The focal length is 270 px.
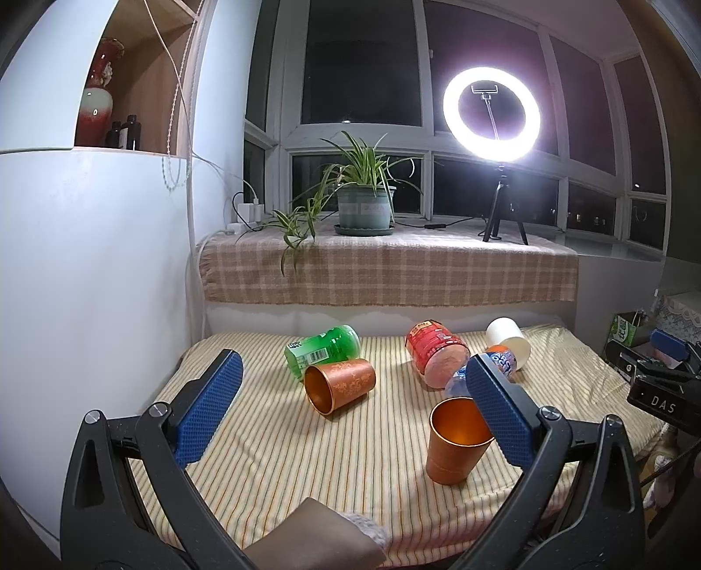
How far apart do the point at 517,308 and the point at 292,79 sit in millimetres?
1342

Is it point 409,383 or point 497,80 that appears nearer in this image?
point 409,383

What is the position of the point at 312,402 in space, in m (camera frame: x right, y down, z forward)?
(-0.056, 0.178, 0.354)

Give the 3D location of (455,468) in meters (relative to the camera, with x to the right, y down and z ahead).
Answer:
(0.101, 0.187, 0.201)

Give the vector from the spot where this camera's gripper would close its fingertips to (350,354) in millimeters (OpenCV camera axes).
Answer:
(-3, 93, 304)

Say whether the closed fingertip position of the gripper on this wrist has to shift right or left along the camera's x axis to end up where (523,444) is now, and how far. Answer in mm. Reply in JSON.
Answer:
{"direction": "right", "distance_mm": 52}

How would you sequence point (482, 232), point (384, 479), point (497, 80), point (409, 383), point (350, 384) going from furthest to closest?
1. point (482, 232)
2. point (497, 80)
3. point (409, 383)
4. point (350, 384)
5. point (384, 479)

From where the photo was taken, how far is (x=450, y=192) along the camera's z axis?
123.8 centimetres

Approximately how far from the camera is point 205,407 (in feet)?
0.247

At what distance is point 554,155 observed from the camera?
114.7 centimetres

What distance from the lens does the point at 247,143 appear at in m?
0.900

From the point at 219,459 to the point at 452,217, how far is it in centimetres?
132.4

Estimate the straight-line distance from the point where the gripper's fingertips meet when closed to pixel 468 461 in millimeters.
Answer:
189

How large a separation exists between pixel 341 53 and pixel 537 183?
1287 mm

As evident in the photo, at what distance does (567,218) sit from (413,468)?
1687 millimetres

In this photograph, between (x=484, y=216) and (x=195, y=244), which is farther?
(x=484, y=216)

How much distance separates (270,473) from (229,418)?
11.2 centimetres

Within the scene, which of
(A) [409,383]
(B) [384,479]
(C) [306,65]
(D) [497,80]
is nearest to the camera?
(B) [384,479]

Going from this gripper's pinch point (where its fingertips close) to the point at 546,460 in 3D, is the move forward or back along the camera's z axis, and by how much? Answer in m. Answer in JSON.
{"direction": "back", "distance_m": 0.087}

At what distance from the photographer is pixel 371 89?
108.9 centimetres

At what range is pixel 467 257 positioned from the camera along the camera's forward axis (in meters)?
0.530

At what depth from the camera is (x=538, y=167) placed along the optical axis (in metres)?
1.161

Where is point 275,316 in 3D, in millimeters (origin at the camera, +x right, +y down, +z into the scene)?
(-168, 86, 576)

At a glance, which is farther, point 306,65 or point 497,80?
point 306,65

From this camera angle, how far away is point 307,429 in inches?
12.06

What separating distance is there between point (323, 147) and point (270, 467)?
1.227 meters

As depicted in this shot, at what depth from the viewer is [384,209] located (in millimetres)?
623
